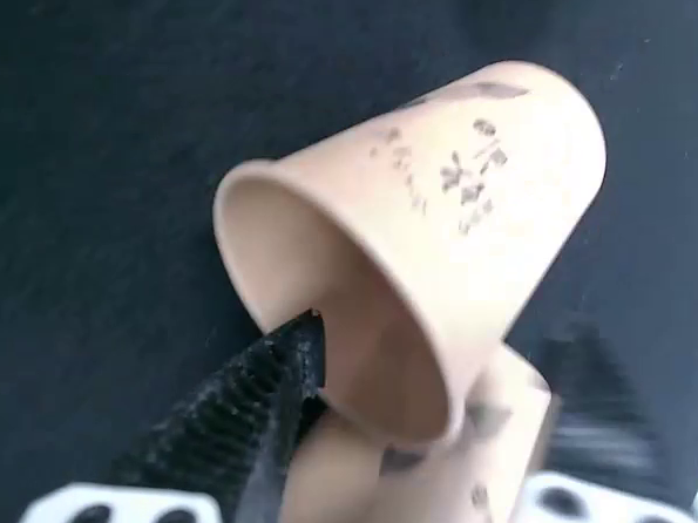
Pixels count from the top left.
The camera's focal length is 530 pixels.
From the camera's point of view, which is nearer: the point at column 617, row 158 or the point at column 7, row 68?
point at column 7, row 68
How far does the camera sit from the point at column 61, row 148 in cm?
11.6
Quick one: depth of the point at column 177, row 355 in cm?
14.3
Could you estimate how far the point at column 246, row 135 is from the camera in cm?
14.1
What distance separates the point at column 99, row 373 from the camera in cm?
13.2
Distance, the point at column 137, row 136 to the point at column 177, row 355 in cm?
5.8
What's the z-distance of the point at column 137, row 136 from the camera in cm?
12.5
